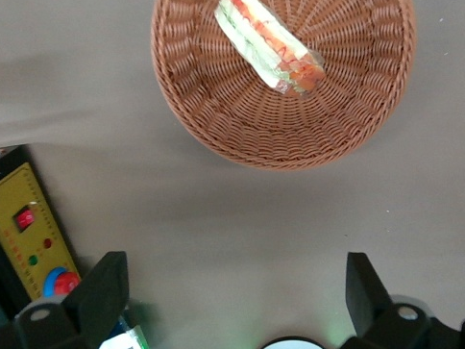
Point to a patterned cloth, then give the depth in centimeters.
I don't see a patterned cloth.

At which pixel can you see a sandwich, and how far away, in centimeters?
(267, 38), 36.7 centimeters

